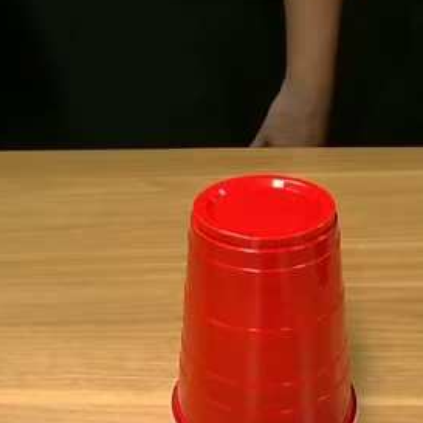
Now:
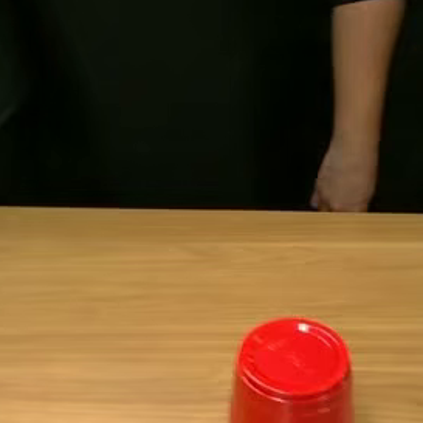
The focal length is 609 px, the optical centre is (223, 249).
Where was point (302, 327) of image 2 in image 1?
[276, 183]
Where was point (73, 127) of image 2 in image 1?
[24, 67]
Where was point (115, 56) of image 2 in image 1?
out of view
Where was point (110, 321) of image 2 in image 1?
[56, 249]
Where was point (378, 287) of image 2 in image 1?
[366, 210]
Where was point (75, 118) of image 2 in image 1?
[26, 56]
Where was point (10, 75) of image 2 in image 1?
out of view
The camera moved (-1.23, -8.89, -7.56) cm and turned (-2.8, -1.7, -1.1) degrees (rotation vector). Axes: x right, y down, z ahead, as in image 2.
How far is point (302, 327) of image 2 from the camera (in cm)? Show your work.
In image 1: (276, 183)
Lens distortion: small
With the camera's turn undone = (276, 183) rotated by (2.8, 1.7, 1.1) degrees = (296, 154)
Shift in y = 154 - 327 = -173 px
Pixels from centre = 154 - 249 = -95 px
Depth = (focal length · move down - pixels from centre · move ahead) / shift = (609 · (-8.89) - (-95) · (-7.56)) / (-173) = (-5414.01 - 718.2) / (-173) = -6132.21 / (-173) = 35.4 cm
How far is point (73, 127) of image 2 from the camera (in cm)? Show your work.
In image 1: (24, 67)
Lens distortion: small
With the camera's turn undone = (24, 67) rotated by (2.8, 1.7, 1.1) degrees = (45, 32)
Shift in y = 32 - 127 = -95 px
Pixels from centre = 32 - 249 = -217 px
Depth = (focal length · move down - pixels from centre · move ahead) / shift = (609 · (-8.89) - (-217) · (-7.56)) / (-95) = (-5414.01 - 1640.52) / (-95) = -7054.53 / (-95) = 74.3 cm
